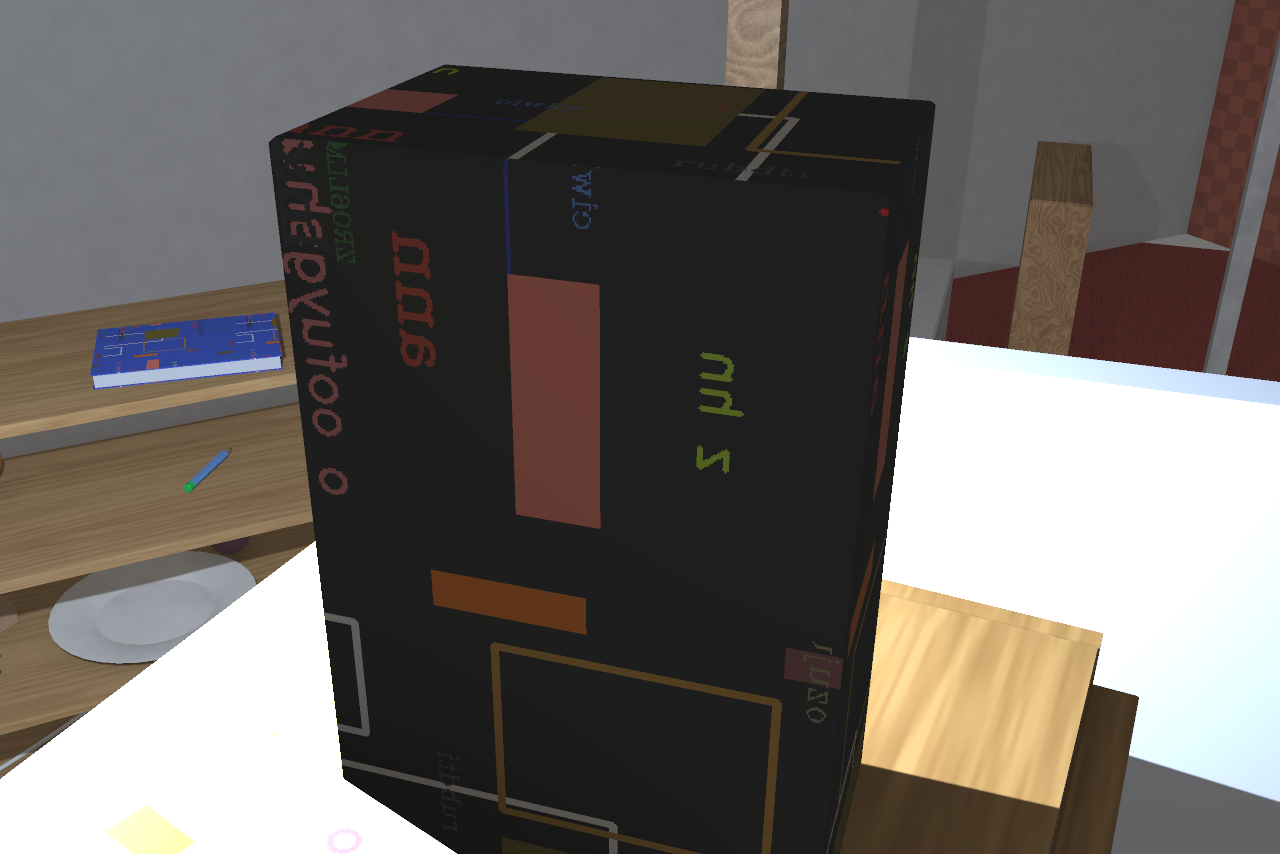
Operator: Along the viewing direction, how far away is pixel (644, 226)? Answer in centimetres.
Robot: 18.2 centimeters, roughly.
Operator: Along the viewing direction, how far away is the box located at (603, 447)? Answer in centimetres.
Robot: 20.0 centimeters, roughly.
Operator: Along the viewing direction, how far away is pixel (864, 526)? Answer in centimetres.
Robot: 20.6 centimeters, roughly.
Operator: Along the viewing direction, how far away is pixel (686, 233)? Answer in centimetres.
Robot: 18.1 centimeters, roughly.
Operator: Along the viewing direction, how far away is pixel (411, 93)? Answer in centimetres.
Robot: 22.3 centimeters, roughly.
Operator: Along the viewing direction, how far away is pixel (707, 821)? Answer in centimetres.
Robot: 22.7 centimeters, roughly.
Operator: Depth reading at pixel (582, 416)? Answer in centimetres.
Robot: Its depth is about 19.9 centimeters.
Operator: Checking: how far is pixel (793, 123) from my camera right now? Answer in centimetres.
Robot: Its depth is about 20.6 centimeters.
